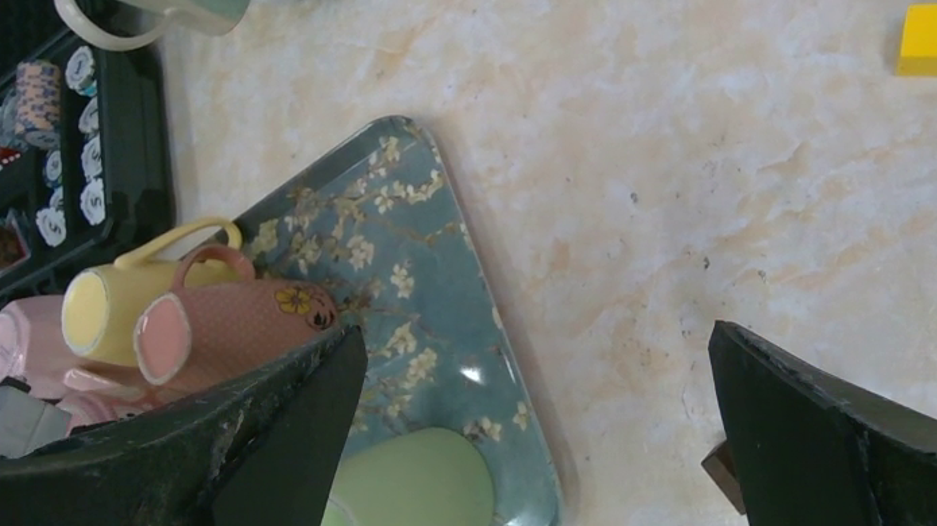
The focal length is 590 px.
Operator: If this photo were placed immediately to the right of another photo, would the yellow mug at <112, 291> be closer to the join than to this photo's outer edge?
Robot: yes
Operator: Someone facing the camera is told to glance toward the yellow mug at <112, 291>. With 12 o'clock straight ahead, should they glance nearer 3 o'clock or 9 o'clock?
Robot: 3 o'clock
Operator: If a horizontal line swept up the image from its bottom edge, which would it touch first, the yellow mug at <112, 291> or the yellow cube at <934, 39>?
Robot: the yellow mug
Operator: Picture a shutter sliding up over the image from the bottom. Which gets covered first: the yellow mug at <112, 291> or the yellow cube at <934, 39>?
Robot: the yellow mug
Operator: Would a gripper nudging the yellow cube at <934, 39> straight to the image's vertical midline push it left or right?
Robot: left
